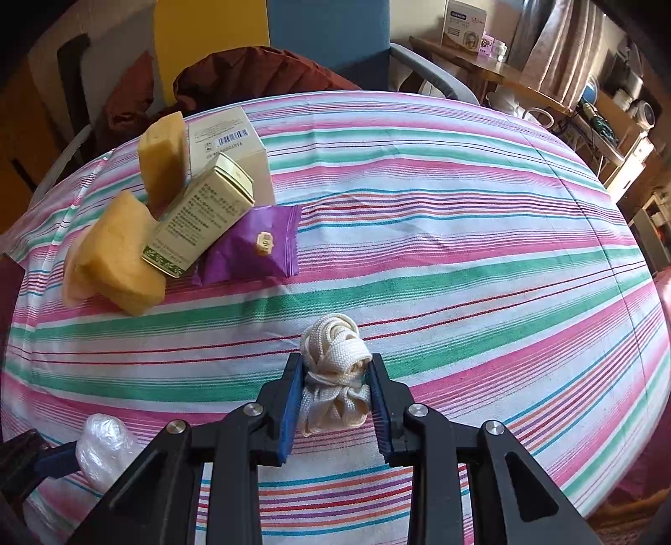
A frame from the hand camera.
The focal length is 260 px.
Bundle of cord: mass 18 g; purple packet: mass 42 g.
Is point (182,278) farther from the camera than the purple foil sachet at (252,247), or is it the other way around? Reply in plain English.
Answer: Point (182,278) is the farther one.
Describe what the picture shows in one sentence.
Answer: A black two-fingered gripper holds a bundle of off-white cord over a round table with a striped cloth, where small boxes, a purple packet and yellowish lumps sit further back.
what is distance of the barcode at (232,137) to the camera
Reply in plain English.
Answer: Somewhere near 145 mm.
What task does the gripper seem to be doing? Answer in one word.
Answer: Grasping
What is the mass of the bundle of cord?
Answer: 18 g
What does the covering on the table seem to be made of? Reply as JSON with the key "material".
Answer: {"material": "fabric"}
